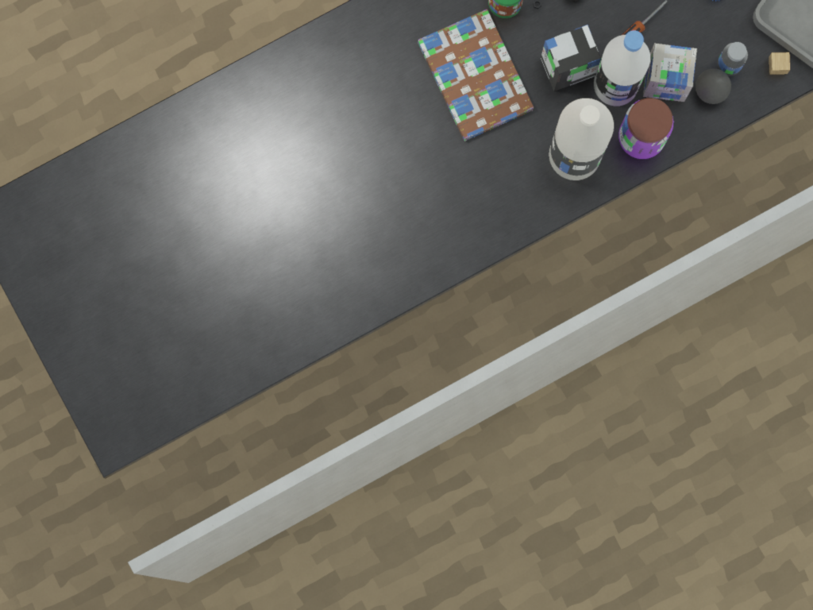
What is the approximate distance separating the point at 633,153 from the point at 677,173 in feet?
2.547

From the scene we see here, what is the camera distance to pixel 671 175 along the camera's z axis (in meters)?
4.618

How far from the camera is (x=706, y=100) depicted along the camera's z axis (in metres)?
3.866

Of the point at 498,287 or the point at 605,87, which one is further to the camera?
the point at 498,287

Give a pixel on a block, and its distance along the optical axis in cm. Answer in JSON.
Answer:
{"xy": [779, 63], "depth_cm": 388.1}

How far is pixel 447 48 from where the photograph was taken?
389.3 centimetres

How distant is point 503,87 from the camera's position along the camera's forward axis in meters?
3.884

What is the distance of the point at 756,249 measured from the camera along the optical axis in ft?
13.242

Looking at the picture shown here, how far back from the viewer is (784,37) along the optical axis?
388.8 cm

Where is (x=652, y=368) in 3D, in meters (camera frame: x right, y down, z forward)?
(0.488, 0.125, 4.565)

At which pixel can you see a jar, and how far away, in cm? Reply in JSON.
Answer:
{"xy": [645, 128], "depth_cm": 376.1}

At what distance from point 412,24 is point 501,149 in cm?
26.5

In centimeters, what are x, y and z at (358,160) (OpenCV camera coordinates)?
(-8.1, -24.5, 388.7)

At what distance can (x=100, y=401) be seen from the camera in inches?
150.78

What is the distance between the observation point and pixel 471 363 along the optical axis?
4.566 meters

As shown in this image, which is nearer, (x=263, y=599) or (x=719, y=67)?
(x=719, y=67)

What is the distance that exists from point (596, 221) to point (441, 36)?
2.724 feet

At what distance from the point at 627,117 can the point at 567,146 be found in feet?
0.531
